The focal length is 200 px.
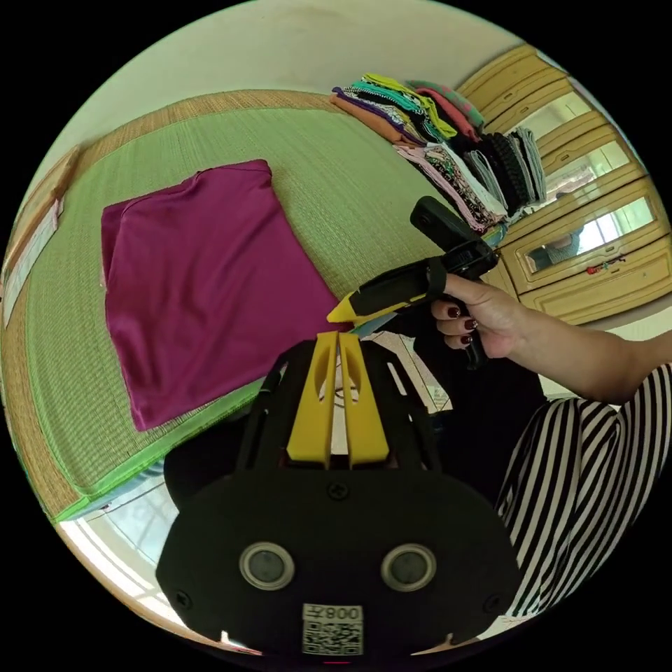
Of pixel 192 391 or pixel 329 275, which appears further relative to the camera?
pixel 329 275

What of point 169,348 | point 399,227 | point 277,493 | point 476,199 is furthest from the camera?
point 476,199

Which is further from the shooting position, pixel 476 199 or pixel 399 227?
pixel 476 199

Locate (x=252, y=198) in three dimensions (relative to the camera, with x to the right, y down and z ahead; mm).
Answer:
(-183, -303, 333)

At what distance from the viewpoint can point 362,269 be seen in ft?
1.431

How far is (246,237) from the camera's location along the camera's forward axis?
1.073ft

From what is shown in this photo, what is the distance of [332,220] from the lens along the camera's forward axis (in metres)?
0.434

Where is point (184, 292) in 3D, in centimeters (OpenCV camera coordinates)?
(-26.6, -8.3, 27.3)

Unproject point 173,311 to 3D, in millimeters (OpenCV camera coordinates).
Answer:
(-278, -49, 263)

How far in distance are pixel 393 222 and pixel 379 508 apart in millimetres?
640

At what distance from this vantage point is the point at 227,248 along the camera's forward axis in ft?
1.013

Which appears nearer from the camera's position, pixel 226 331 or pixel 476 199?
pixel 226 331

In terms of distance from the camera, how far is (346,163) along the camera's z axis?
0.513 metres

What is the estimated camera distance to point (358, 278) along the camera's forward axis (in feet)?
1.403

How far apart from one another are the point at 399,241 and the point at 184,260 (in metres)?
0.530

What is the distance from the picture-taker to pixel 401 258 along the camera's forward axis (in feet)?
1.610

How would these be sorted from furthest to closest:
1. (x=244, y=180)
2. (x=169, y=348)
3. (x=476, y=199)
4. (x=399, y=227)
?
(x=476, y=199), (x=399, y=227), (x=244, y=180), (x=169, y=348)

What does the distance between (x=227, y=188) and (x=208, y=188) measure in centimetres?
4.3

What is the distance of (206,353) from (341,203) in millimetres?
485

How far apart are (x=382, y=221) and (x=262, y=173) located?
0.348 metres

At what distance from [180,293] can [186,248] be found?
0.288ft

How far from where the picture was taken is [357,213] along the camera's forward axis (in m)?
0.469

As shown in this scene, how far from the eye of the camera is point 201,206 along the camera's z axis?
0.285m
